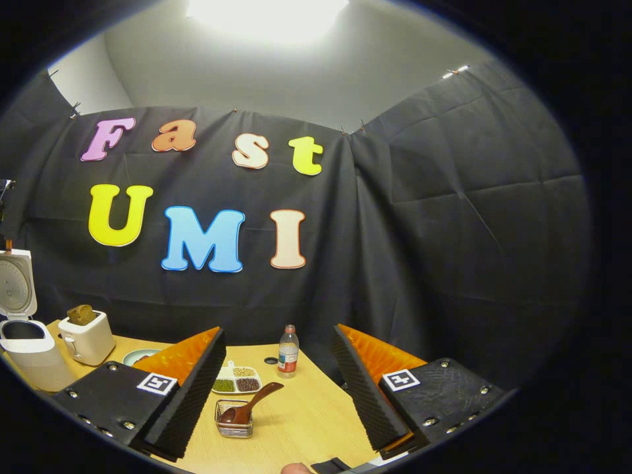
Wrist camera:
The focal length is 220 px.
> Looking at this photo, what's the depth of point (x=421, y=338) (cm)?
68.1cm
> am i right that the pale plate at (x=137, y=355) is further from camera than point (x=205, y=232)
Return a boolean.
false
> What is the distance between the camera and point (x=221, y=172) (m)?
0.879m
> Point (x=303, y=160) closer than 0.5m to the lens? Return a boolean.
false
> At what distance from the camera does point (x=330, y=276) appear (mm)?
995mm
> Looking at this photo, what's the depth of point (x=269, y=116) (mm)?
1074mm
